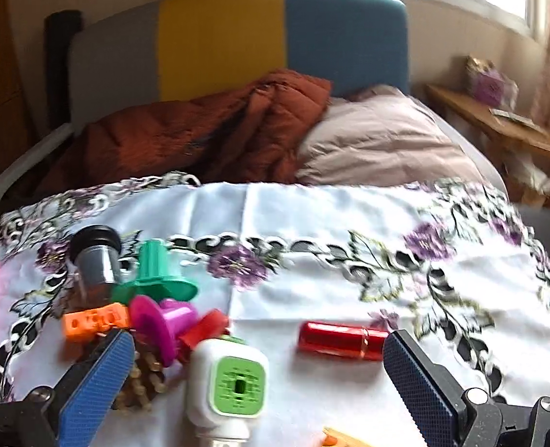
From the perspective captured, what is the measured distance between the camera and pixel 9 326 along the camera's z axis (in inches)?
7.95

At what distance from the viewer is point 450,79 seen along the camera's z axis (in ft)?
3.23

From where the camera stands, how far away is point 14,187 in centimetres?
61.8

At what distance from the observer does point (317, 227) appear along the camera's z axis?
0.33m

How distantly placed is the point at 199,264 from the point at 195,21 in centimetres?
77.8

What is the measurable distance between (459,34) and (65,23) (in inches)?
61.52

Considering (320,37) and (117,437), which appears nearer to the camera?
(117,437)

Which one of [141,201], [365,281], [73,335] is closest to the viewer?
[73,335]

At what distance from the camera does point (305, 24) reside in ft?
2.31

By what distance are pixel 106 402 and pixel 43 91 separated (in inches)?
61.85

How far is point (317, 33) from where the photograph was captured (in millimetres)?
715

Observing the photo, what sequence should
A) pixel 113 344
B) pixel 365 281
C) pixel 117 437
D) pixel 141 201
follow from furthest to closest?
1. pixel 141 201
2. pixel 365 281
3. pixel 117 437
4. pixel 113 344

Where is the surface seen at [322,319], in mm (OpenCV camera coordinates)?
(39, 78, 235)

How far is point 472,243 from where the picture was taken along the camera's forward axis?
30.2 cm

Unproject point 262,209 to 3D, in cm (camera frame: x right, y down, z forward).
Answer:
(-1.5, -1.6, 34.9)

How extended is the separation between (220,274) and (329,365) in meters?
0.13

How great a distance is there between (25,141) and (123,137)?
3.127ft

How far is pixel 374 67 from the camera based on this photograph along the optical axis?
752 mm

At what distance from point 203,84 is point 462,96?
906 millimetres

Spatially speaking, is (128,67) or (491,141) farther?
(128,67)

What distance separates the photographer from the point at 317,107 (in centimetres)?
61.2

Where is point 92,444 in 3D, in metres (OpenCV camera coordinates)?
(-0.127, 0.154, 0.137)

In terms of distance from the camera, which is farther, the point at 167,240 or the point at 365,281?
the point at 167,240
